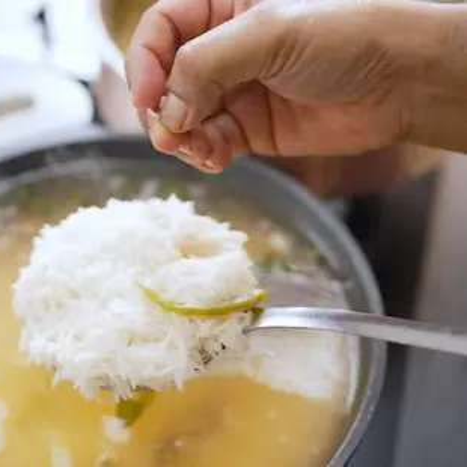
Question: What's the distance to the pile of rice on spoon from the camera position, in centimetres? Digits only.
Answer: 61.8

Question: How far off is the green herb piece @ column 211, row 309 from whoever took this picture, in centimetres? Digits only.
Answer: 60.5

Question: How far back from the lens is the surface at column 412, row 202, in centimetres? Digits only.
Answer: 79.0

Question: Which sits further from the lens, the surface at column 390, row 277 or the surface at column 268, row 47?
Answer: surface at column 390, row 277

Question: Camera distance of the surface at column 201, row 246, in centimetres? Digits only.
Answer: 63.9

Question: Based on this photo, what's the distance between the pile of rice on spoon @ column 134, row 296 and the green herb piece @ column 211, row 309, in centimetres? Digits only.
Answer: 3.4

